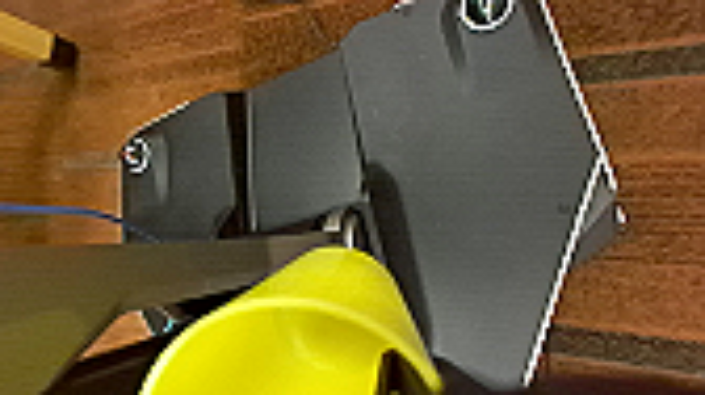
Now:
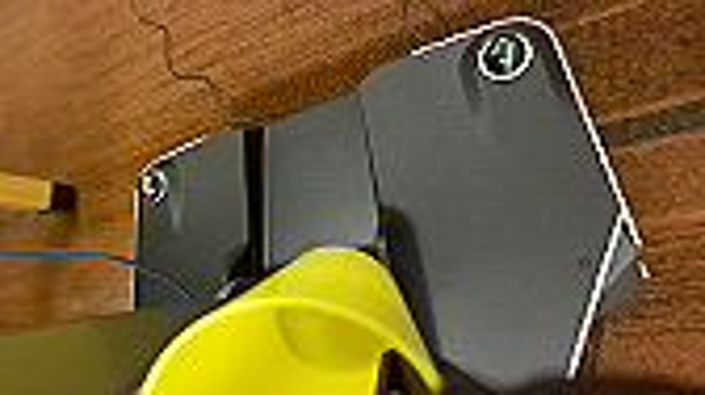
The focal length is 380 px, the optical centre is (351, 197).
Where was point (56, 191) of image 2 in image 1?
[56, 44]
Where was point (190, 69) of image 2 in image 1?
out of view
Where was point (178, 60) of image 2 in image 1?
out of view
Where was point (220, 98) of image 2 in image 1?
out of view
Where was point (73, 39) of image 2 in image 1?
out of view
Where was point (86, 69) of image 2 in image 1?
out of view
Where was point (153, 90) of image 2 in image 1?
out of view
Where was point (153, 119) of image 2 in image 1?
out of view
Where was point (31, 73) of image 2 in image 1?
out of view
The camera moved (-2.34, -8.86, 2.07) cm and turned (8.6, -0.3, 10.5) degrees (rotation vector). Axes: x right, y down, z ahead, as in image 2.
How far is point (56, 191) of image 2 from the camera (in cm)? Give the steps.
Match in image 1: (56, 44)
Lens distortion: small
With the camera's turn undone = (56, 44) rotated by (-8.6, 0.3, -10.5) degrees = (53, 160)
Parallax in y = 160 - 191 = -31 px
Pixels from centre = 160 - 197 = -37 px
Depth = (focal length × move down - pixels from centre × move ahead) / parallax = (380 × (-8.86) - (-37) × 2.07) / (-31) = (-3366.8 - (-76.59)) / (-31) = -3290.21 / (-31) = 106.1 cm
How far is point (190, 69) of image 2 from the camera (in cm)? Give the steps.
Match in image 1: out of view, so can't triangulate
Depth ≈ 98.0 cm
